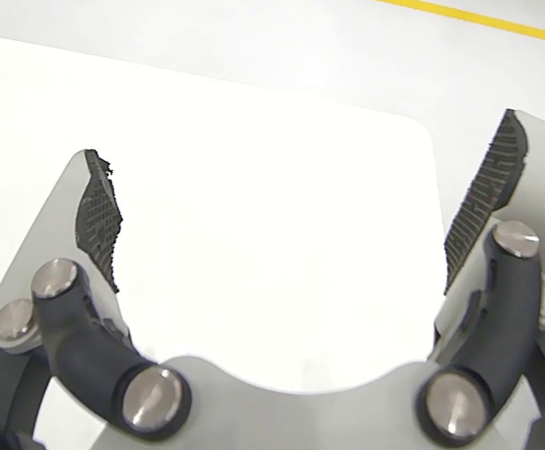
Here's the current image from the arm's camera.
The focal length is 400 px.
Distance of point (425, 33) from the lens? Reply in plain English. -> About 5.2 ft from the camera.
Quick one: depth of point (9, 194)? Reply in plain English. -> 1.2 ft from the camera.
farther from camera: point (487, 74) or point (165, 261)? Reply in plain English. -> Point (487, 74) is the more distant one.
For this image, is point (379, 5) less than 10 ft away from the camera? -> yep
